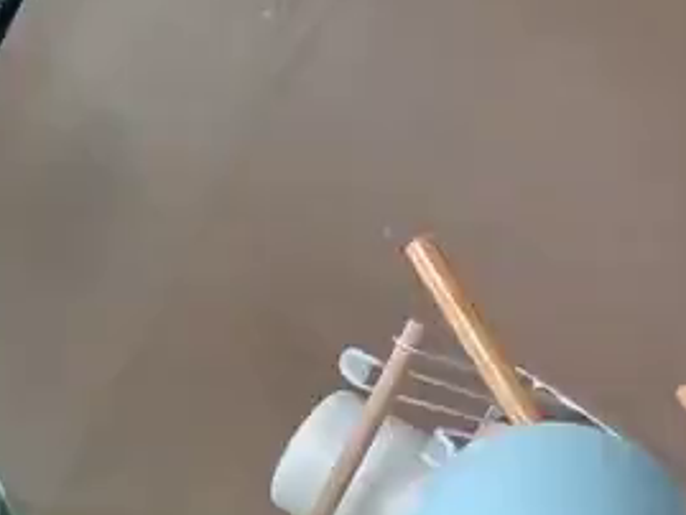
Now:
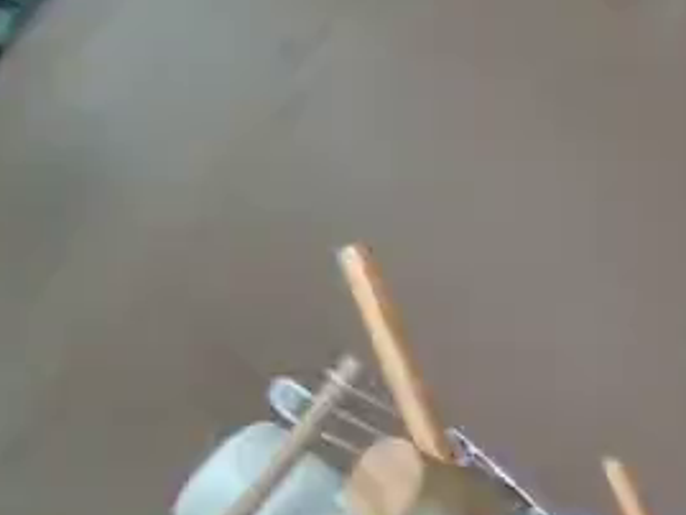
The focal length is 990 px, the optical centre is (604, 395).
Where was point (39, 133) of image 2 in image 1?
[50, 131]
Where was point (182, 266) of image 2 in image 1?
[219, 244]
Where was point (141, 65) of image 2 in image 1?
[134, 45]
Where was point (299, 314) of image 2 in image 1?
[343, 275]
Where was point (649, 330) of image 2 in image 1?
out of view
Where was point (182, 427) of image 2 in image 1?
[252, 401]
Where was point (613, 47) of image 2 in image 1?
out of view
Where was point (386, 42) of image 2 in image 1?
out of view
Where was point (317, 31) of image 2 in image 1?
out of view
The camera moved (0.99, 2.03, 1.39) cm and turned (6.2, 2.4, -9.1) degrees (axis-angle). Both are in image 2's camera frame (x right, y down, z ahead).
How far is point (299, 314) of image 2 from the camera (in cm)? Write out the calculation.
Match in image 1: (343, 275)
Lens distortion: small
Corrected for the turn = (343, 275) rotated by (-6.2, -2.4, 9.1) degrees = (315, 338)
Shift in y = 338 − 314 = 24 px
Pixels from centre = 338 − 395 = -57 px
Depth = (focal length × move down − pixels from centre × move ahead) / shift = (990 × 2.03 − (-57) × 1.39) / 24 = (2009.7 − (-79.23)) / 24 = 2088.93 / 24 = 87.0 cm
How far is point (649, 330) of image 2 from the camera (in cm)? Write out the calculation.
Match in image 1: out of view, so can't triangulate
Depth ≈ 67.6 cm
